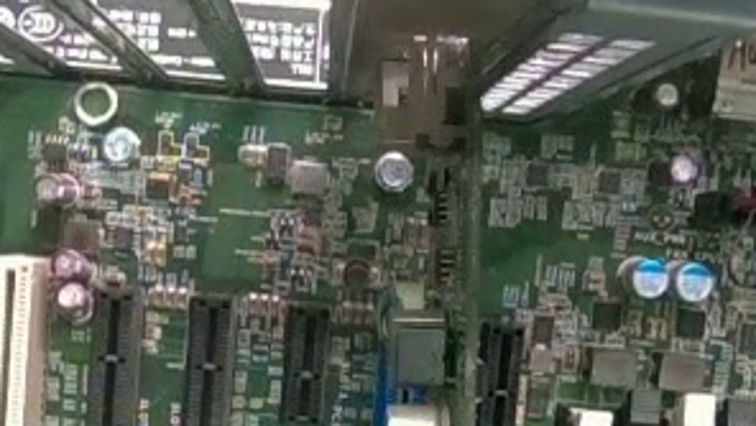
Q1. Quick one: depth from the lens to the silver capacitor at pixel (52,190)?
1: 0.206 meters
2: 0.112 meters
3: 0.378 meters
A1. 1

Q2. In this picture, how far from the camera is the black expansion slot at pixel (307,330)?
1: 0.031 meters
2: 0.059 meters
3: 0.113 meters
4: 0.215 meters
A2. 4

